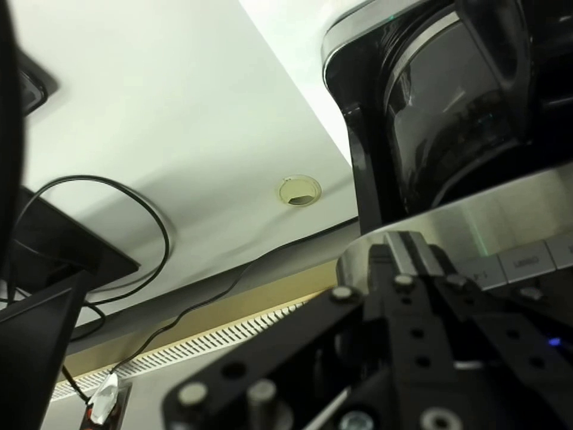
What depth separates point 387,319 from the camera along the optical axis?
0.107 m

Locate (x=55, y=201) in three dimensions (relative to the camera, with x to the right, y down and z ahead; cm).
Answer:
(-37.3, -2.2, 74.7)

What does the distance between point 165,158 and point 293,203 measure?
0.697 ft

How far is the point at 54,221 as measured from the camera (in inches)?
30.24

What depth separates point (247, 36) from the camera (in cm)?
52.6

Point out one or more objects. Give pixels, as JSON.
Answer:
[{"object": "glass carafe", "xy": [450, 107]}]

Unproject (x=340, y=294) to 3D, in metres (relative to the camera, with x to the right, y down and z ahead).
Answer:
(0.015, 0.022, 0.118)

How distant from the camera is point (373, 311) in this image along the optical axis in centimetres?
12.1

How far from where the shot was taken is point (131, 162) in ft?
2.234

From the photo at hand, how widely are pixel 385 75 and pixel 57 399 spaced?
0.956 metres

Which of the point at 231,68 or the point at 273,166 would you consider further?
the point at 273,166

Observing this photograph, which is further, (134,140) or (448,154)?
(134,140)

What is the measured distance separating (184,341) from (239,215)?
241 millimetres

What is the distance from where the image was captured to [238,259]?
857 millimetres

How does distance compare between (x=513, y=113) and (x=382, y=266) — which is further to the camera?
(x=513, y=113)

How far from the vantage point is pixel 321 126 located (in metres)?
0.616

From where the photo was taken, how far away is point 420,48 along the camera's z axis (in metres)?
0.292

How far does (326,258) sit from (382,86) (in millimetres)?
456
